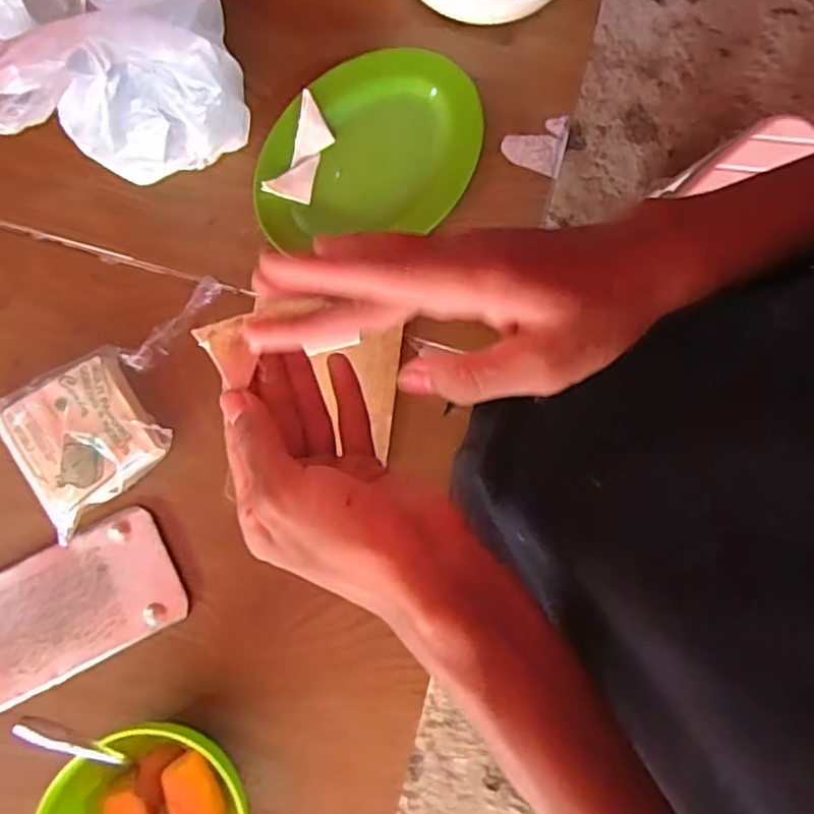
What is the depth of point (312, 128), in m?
0.651
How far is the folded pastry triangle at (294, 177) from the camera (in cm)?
64.8
